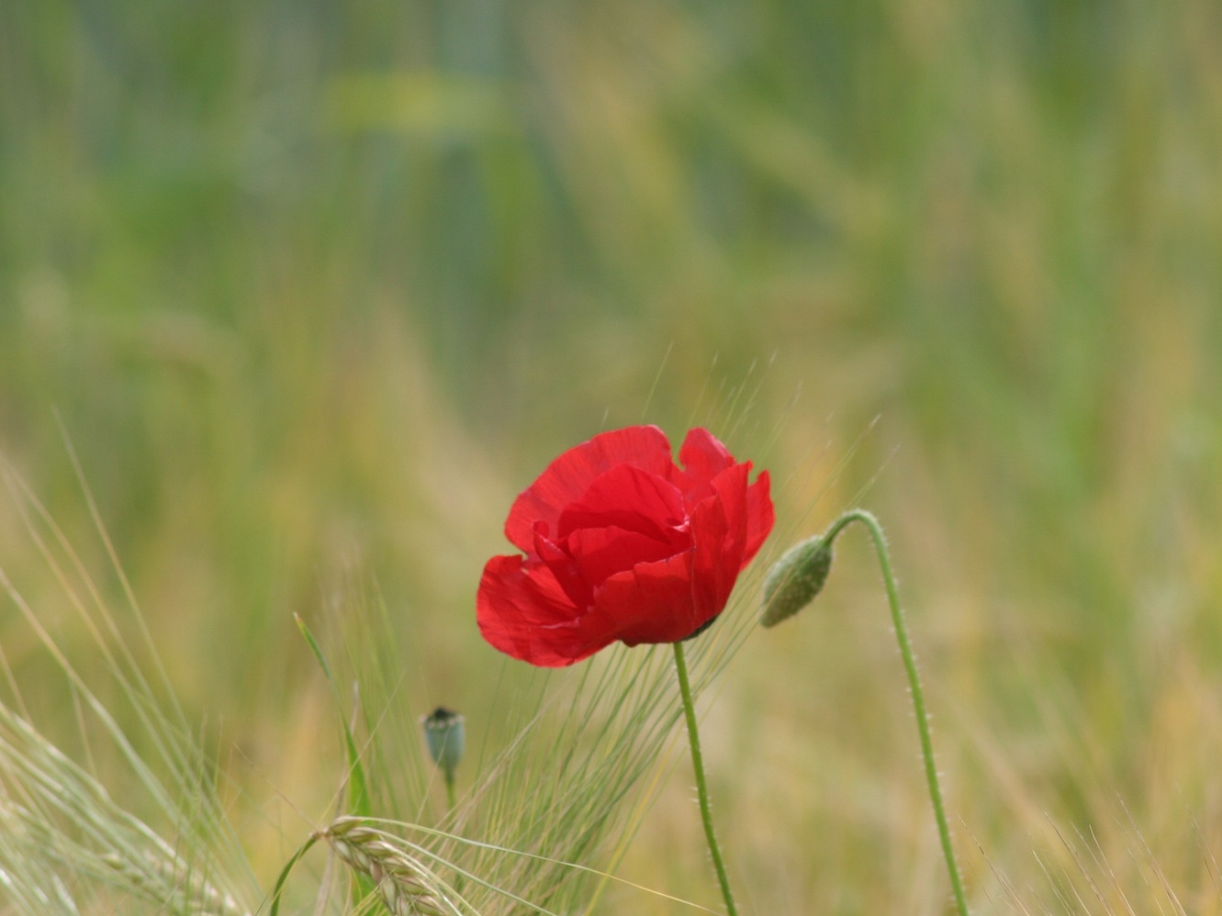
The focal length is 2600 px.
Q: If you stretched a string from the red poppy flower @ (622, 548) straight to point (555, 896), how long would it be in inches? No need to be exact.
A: 3 inches
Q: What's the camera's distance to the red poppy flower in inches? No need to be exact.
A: 19 inches
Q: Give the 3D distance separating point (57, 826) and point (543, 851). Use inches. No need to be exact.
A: 5 inches
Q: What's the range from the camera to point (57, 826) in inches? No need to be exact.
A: 22 inches
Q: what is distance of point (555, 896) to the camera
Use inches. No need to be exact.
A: 20 inches
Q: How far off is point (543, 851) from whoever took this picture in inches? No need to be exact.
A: 20 inches
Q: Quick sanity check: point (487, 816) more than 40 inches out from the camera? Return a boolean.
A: false
